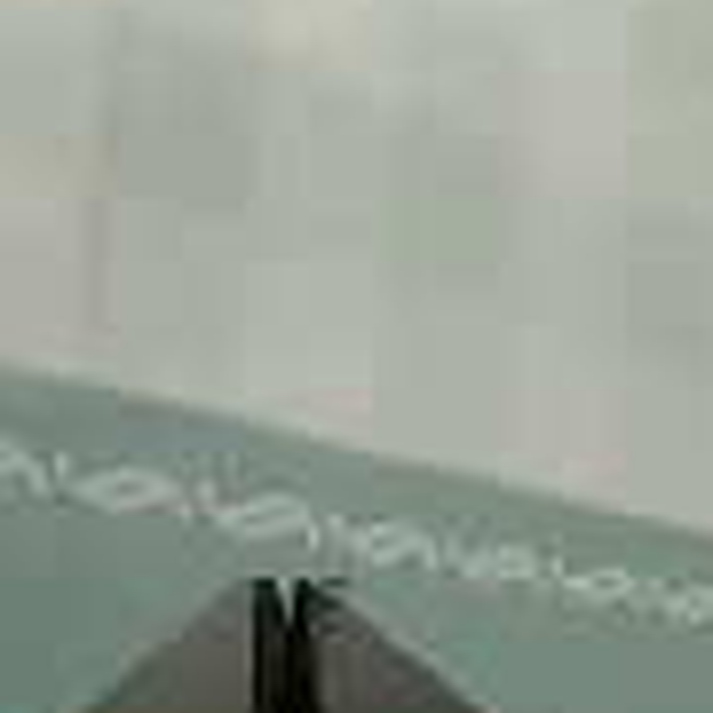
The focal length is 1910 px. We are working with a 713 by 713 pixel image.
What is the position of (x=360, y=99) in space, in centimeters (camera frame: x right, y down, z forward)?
(0.1, -5.9, 43.4)

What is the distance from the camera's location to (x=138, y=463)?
38.3cm

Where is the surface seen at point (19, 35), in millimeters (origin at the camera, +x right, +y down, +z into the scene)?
(-67, -64, 376)

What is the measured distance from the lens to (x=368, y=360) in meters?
0.426

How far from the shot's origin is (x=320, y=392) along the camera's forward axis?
1.364 ft

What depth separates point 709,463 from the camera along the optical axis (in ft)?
1.634

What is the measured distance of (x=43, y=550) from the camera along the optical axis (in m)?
0.366

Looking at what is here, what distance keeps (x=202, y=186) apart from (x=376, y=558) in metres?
0.091

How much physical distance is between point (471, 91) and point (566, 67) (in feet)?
0.117

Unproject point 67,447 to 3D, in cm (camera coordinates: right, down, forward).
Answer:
(-5.7, 1.8, 37.2)

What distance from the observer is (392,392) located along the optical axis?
0.429 m

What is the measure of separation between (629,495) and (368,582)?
0.295ft

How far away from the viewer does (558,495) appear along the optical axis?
1.512ft

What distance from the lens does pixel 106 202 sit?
0.385 m

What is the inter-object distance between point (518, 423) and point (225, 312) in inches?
3.49

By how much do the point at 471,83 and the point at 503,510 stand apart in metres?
0.103

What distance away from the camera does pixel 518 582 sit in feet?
1.470

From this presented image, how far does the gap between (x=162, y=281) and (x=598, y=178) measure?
140 millimetres
